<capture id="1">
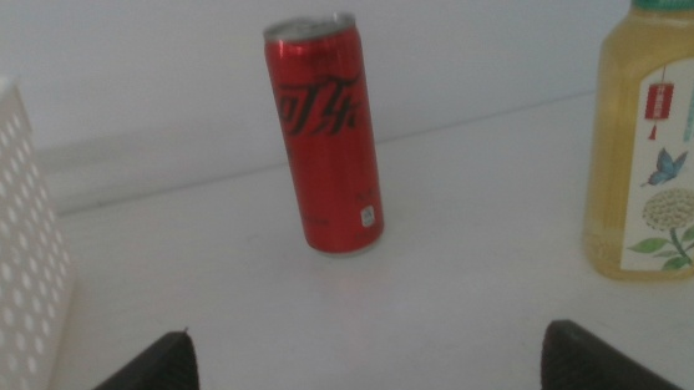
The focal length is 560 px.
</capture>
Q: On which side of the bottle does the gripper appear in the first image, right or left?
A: Left
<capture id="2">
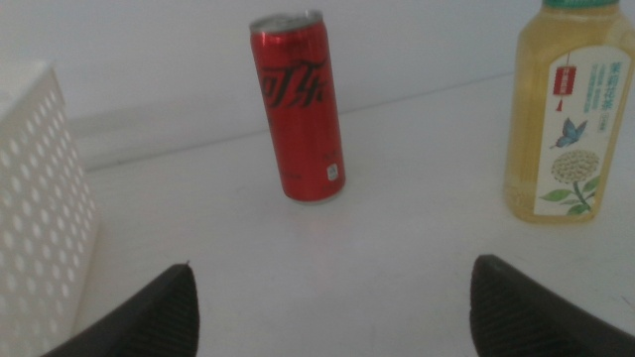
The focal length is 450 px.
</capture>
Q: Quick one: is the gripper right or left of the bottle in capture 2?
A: Left
